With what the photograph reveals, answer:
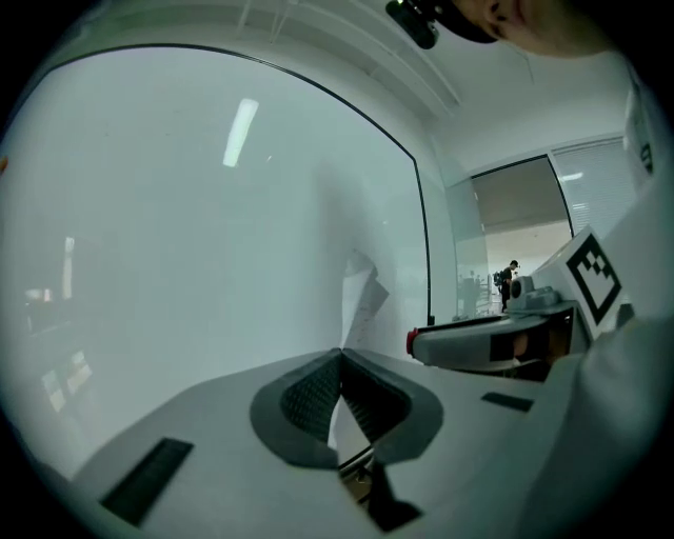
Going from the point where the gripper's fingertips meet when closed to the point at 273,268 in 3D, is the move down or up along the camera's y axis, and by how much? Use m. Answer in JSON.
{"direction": "up", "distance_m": 0.054}

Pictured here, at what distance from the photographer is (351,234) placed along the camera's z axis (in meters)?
0.262

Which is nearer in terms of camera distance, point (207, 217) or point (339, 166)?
point (207, 217)

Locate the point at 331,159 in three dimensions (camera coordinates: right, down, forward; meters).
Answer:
(-0.013, -0.191, 0.243)

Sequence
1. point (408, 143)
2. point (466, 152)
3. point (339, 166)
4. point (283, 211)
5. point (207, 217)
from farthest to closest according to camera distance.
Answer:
point (466, 152)
point (408, 143)
point (339, 166)
point (283, 211)
point (207, 217)

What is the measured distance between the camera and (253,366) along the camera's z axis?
15.9cm

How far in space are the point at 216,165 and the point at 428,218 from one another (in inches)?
23.13

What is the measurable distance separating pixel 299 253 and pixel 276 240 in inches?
1.35

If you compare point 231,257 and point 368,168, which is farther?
point 368,168

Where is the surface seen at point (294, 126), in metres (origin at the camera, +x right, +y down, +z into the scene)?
(-0.071, -0.230, 0.200)

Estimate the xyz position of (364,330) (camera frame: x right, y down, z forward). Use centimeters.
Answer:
(4.8, 10.9, 27.4)

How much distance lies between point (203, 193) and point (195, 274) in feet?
0.289

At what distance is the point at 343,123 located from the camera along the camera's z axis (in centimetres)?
26.9

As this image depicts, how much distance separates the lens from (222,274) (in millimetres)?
147

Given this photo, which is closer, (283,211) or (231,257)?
(231,257)

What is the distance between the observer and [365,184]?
0.964 feet

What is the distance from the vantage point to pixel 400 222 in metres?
0.365

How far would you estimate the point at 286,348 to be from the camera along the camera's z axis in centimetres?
18.7

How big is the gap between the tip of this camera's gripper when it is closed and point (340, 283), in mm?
137

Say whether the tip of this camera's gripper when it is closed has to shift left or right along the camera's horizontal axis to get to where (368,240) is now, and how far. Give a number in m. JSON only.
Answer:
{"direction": "right", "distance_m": 0.047}

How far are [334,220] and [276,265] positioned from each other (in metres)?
0.114

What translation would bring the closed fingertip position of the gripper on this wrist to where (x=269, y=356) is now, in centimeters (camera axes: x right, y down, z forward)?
(-9.3, 5.4, 6.3)

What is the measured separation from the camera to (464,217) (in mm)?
902

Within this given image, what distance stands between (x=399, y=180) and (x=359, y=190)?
7.32 inches

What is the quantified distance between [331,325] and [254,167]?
9.52 inches

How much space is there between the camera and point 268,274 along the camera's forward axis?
178 mm

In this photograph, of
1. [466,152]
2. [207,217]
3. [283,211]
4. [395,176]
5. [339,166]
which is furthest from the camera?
[466,152]
